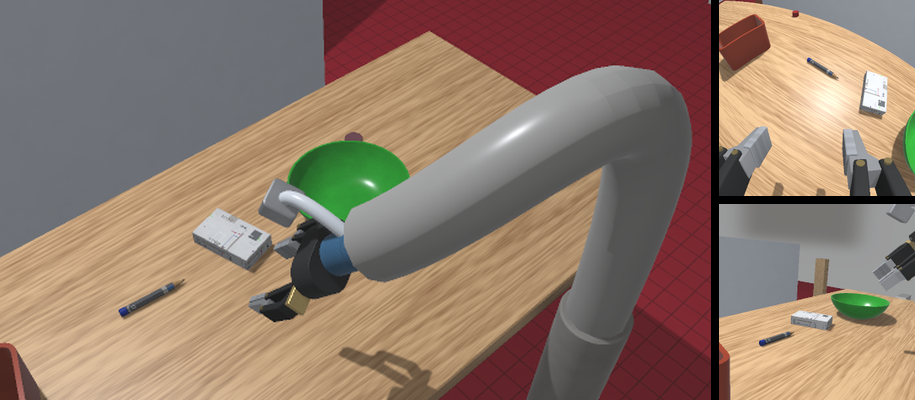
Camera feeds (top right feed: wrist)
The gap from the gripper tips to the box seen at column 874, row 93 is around 20.5cm.
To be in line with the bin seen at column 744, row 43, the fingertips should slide 18.5cm left.
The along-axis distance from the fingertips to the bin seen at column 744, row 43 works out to 18.4cm.
